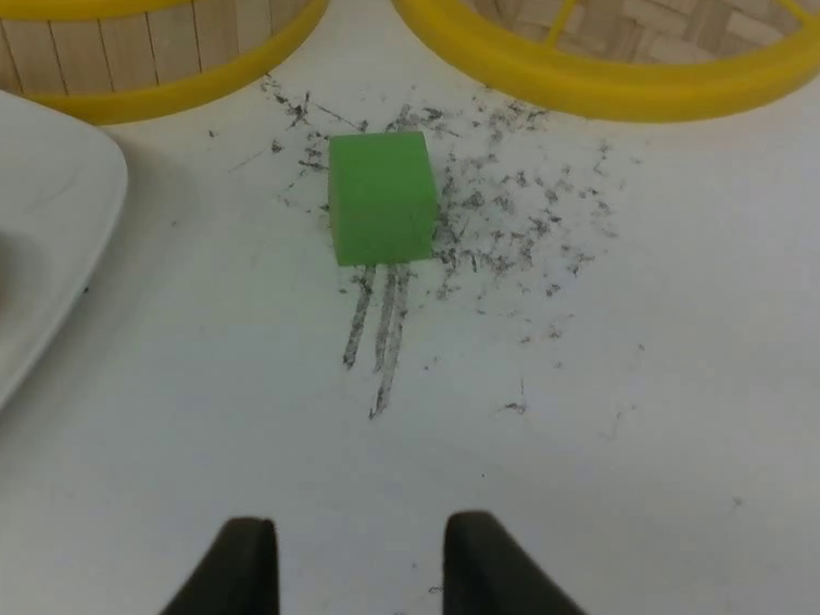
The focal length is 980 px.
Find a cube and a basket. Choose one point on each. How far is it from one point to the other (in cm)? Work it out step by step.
Cube: at (381, 189), depth ≈ 34.1 cm
Basket: at (116, 21), depth ≈ 36.8 cm
Gap in the image plane ≈ 11.8 cm
Depth gap = 36.8 - 34.1 = 2.7 cm
Total distance = √(gap in the image plane² + depth gap²) = √(11.8² + 2.7²) = 12.1 cm
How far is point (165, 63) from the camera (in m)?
0.39
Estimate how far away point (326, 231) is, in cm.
37.4
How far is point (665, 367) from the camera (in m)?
0.34
